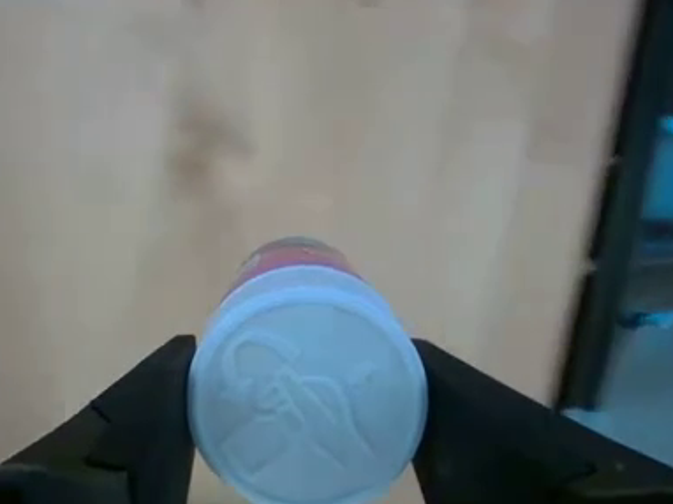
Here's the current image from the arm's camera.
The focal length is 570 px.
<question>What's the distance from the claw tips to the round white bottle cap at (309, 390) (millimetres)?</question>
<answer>Roughly 20 mm.</answer>
